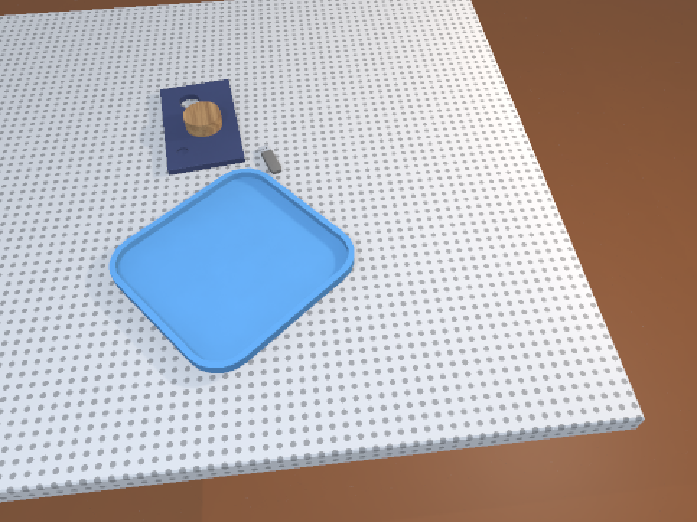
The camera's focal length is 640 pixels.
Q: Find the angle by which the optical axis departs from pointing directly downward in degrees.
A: 36°
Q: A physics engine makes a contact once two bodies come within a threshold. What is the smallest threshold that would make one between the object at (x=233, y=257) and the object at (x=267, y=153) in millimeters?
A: 11 mm
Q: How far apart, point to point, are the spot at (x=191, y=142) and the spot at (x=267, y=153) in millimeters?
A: 109 mm
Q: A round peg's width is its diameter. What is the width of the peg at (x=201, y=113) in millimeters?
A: 51 mm
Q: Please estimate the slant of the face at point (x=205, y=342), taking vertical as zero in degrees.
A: 90°
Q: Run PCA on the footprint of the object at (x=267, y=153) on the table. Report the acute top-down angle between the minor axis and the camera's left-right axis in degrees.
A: 25°
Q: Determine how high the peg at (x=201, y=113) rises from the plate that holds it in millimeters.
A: 20 mm
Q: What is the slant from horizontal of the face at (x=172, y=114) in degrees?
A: 0°
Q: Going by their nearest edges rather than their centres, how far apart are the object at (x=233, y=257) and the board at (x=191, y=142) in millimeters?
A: 23 mm
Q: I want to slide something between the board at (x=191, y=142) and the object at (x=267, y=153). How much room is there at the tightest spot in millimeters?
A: 22 mm
